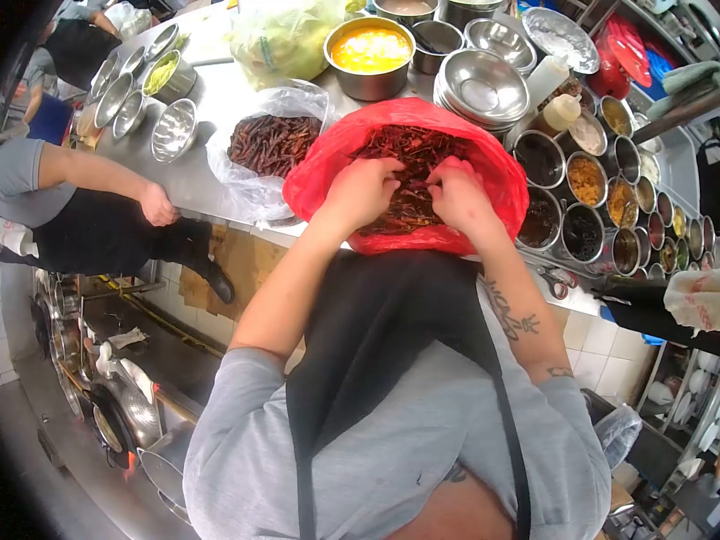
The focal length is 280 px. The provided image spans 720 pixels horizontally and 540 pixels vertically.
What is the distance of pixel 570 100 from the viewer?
0.294 meters

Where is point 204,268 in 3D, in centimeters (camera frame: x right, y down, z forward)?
(-84.0, -0.8, 132.3)

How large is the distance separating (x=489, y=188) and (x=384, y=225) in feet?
0.662

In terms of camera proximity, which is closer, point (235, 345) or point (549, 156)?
point (235, 345)

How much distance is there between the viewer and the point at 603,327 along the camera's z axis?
3.890 feet

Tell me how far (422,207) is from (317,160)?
0.642ft

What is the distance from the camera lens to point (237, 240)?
1413mm

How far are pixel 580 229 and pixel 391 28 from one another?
56.6 cm

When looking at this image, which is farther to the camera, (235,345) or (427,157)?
(427,157)

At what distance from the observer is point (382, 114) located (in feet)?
1.091

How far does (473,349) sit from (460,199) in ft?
0.653

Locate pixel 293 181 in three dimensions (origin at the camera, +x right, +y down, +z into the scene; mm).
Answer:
(-89, -116, 347)

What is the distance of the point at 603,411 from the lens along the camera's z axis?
851mm

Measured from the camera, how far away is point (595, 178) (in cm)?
40.1

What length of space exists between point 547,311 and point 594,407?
1.272 m

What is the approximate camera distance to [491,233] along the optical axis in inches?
13.01

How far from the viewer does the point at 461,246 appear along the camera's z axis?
39.6cm

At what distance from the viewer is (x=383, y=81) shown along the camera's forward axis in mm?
474

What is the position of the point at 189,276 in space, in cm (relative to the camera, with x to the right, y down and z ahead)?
(-99.7, 4.1, 139.5)

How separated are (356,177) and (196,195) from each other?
466mm
